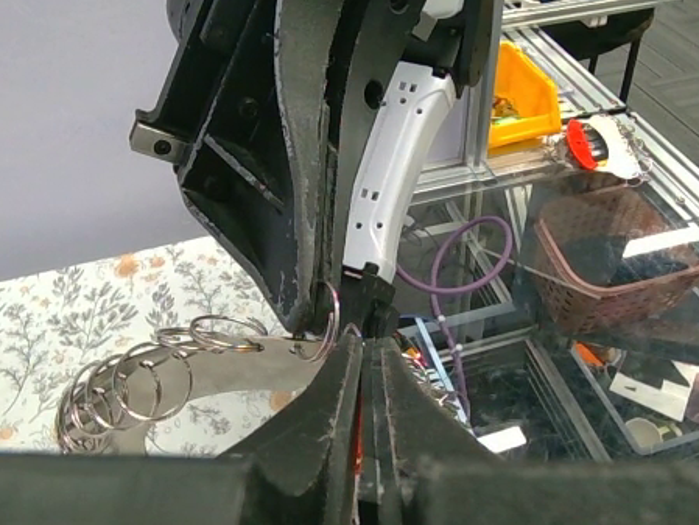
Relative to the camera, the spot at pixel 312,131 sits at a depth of 183 mm.
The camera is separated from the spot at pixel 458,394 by 603 mm.
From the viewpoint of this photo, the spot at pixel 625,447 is 547 mm away.
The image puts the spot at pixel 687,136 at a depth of 2316 mm.
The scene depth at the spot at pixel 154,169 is 774 mm.
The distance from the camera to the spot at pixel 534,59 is 1093 mm.
